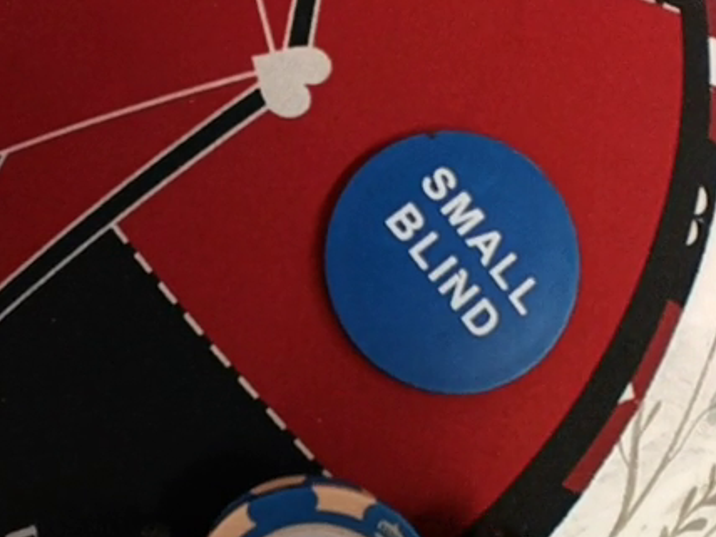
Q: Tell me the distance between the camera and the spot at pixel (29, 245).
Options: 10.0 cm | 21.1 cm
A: 10.0 cm
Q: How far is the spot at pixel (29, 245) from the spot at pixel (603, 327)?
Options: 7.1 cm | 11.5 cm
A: 11.5 cm
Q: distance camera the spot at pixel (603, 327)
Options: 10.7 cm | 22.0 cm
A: 10.7 cm
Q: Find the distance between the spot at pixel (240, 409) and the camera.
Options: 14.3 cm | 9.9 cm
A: 9.9 cm
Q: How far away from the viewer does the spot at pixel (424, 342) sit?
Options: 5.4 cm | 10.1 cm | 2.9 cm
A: 10.1 cm
